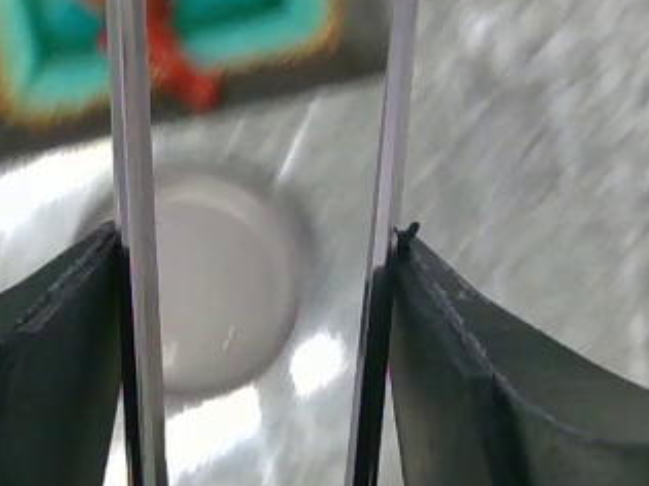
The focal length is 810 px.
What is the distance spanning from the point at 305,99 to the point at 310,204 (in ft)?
0.172

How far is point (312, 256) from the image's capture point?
0.408 metres

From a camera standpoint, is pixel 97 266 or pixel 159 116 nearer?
pixel 97 266

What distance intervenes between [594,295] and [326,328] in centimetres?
13.9

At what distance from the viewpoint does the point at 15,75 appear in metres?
0.366

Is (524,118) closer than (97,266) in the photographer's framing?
No

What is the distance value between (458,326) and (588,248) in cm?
34.3

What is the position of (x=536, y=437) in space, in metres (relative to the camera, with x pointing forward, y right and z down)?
(0.065, 0.016, 0.015)

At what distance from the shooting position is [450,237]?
41.3cm

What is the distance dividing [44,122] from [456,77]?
7.96 inches

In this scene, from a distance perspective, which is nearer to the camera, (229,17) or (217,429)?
(229,17)

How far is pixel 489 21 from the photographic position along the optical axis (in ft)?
1.316

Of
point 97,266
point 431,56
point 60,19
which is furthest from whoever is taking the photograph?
point 431,56

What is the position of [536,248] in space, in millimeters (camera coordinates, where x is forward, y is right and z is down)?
(418, 108, 2)

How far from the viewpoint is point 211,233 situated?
1.295 ft

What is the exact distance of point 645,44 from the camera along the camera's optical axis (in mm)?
411

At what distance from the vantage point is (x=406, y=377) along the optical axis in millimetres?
123

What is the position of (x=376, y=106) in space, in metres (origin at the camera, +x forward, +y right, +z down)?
(0.401, 0.026, -0.069)

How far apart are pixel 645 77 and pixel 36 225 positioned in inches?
12.48

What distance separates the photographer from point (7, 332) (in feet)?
0.307

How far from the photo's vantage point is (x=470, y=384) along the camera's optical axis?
8.3 centimetres

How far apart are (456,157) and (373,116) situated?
47mm

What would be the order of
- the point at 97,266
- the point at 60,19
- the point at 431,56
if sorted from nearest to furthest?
the point at 97,266, the point at 60,19, the point at 431,56
